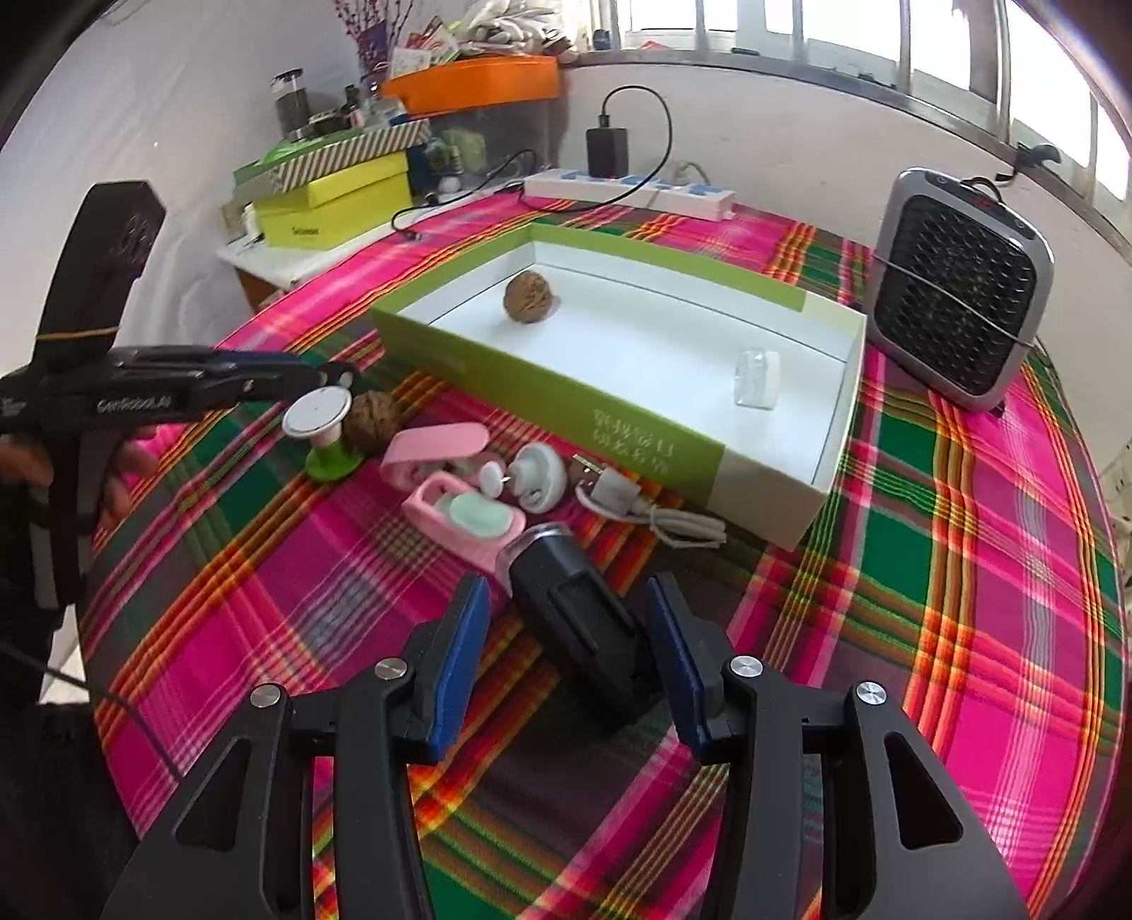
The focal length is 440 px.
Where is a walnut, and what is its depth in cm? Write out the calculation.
Pixel: (528, 299)
Edges: (505, 289), (552, 305)
Size in the image = sqrt((552 - 505)^2 + (305 - 289)^2) = 50 px
Actual size ≈ 2.9 cm
Depth = focal length * actual size / size in the image = 440 * 2.9 / 50 = 25.5 cm
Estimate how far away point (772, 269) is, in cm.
29.9
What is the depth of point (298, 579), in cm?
14.9
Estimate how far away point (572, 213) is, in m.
0.412
